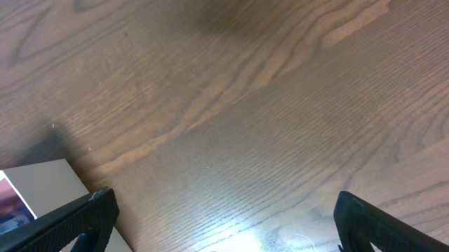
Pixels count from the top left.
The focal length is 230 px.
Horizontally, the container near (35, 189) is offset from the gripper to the left.
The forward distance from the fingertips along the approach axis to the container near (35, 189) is 147 millimetres.
